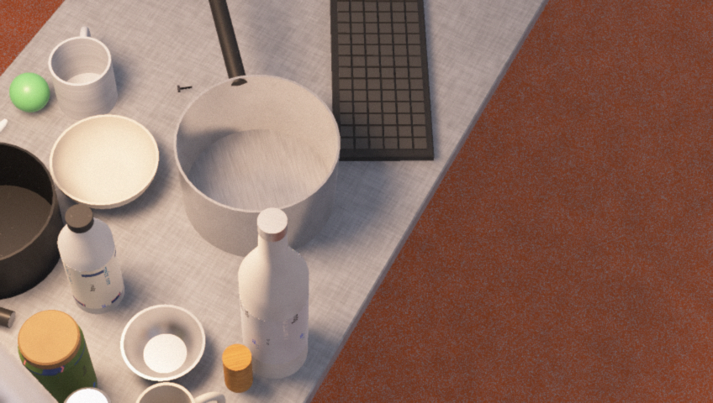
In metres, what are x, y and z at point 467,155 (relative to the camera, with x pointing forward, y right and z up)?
(2.679, 0.220, 0.091)

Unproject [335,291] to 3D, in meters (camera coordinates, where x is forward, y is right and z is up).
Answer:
(1.648, -0.025, -0.110)

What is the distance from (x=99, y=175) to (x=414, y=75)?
435 millimetres

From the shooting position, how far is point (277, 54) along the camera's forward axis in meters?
1.834

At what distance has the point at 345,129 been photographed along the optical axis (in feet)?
5.752

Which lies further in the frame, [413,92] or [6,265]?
[413,92]

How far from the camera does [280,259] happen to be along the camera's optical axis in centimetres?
138.9

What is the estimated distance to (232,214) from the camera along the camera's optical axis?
1.579m

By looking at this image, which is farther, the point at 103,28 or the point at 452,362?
the point at 452,362

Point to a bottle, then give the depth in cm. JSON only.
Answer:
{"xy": [274, 300], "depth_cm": 142.1}

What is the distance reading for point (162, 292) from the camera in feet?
5.374

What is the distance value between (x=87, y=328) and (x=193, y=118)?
28.8 cm

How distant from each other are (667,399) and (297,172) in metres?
1.016

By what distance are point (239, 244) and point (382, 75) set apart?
0.325m

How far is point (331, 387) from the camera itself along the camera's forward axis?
240.8 centimetres

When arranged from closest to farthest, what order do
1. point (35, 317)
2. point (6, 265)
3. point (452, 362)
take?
1. point (35, 317)
2. point (6, 265)
3. point (452, 362)

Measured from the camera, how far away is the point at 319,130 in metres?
1.705

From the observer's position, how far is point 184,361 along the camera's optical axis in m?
1.587
